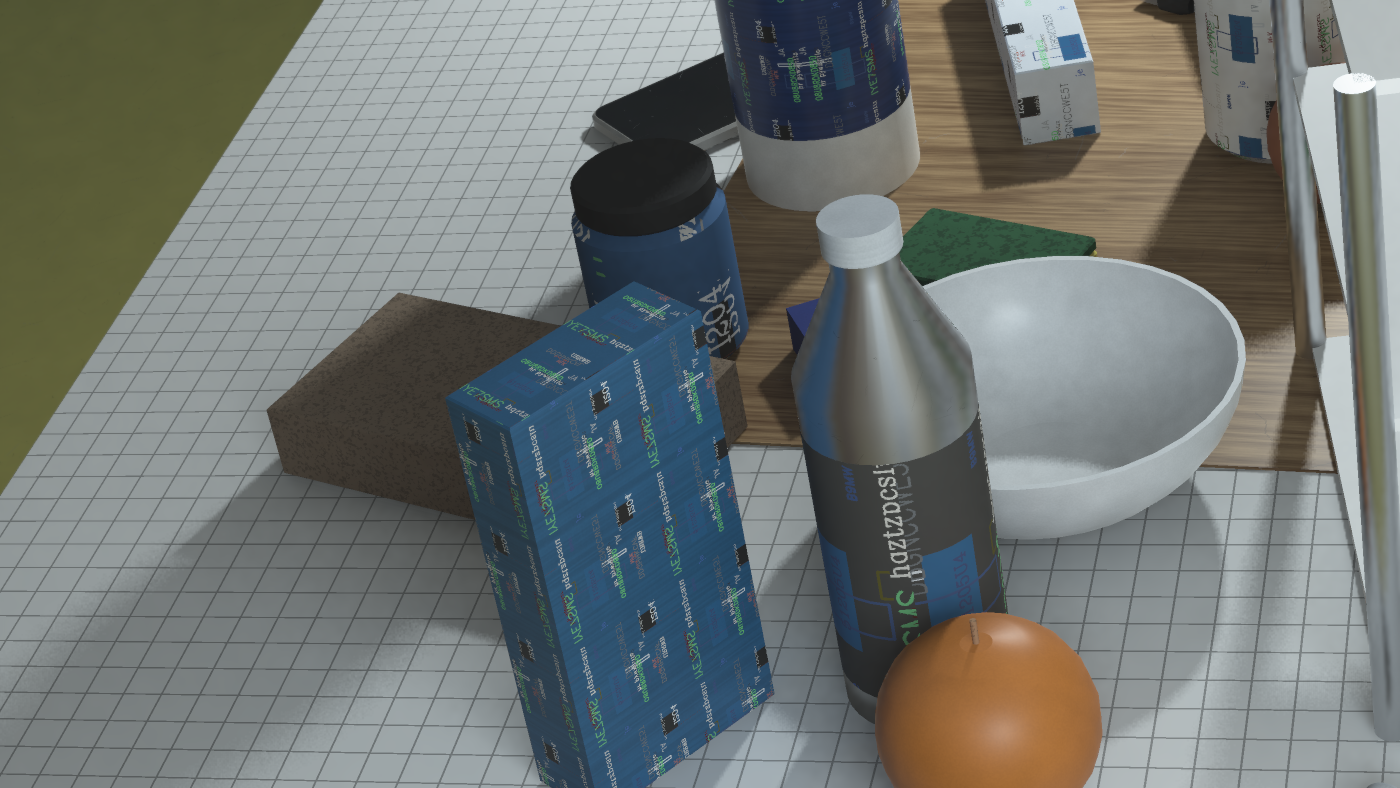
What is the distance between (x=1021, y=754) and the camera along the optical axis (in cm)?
115.3

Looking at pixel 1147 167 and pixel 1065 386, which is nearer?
pixel 1065 386

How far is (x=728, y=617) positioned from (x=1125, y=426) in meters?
0.231

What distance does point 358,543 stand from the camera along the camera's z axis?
142.4 cm

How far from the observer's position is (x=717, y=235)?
1460 millimetres

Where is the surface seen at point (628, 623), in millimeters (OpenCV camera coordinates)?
(-27, 86, 1217)

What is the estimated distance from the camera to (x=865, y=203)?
3.846 feet

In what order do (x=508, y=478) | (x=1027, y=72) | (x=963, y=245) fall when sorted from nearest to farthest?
(x=508, y=478) < (x=963, y=245) < (x=1027, y=72)

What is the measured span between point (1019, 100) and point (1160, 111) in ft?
0.248

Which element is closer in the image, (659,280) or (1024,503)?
(1024,503)

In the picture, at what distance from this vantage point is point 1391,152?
1282 mm

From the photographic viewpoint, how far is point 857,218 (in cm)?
116.4

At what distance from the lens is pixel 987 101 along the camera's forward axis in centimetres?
166.0

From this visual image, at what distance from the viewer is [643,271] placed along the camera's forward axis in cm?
145.0

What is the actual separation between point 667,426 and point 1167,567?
24.1 centimetres

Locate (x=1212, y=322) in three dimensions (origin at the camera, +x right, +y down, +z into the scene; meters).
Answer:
(0.216, -0.030, 1.371)

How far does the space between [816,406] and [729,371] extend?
0.797 feet
